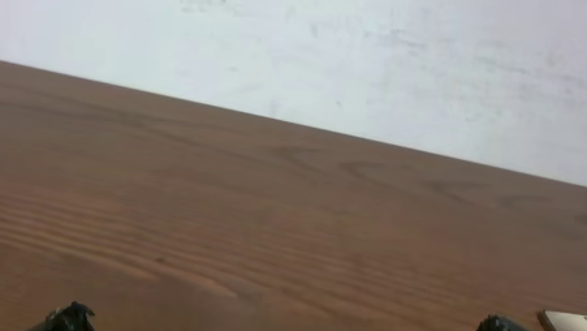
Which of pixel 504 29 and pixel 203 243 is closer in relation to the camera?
pixel 203 243

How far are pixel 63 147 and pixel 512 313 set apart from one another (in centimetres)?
45.9

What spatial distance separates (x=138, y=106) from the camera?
554 mm

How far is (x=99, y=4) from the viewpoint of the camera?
0.544 meters

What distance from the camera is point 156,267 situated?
1.051ft

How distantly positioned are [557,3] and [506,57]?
0.254 feet

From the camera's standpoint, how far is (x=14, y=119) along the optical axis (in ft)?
1.531

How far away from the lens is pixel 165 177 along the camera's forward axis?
16.87 inches

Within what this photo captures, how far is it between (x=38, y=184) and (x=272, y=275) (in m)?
0.230

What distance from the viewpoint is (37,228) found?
0.330 meters

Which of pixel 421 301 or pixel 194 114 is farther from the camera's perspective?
pixel 194 114

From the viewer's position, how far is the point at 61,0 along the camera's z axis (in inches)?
21.43

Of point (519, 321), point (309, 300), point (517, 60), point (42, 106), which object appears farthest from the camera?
point (517, 60)

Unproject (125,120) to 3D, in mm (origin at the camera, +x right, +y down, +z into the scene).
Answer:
(-205, -54, 515)

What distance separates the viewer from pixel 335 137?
591mm

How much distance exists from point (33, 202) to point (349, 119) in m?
0.398

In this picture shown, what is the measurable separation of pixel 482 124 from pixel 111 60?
51.5 centimetres

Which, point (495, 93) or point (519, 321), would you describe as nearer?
point (519, 321)

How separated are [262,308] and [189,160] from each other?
21.3 cm

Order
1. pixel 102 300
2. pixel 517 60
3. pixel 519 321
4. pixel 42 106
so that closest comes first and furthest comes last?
pixel 102 300, pixel 519 321, pixel 42 106, pixel 517 60

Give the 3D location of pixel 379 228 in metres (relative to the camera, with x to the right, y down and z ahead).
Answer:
(0.086, 0.064, 0.425)

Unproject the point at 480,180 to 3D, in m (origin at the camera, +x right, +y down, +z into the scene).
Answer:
(0.250, 0.021, 0.568)

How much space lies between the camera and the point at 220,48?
56.1 centimetres
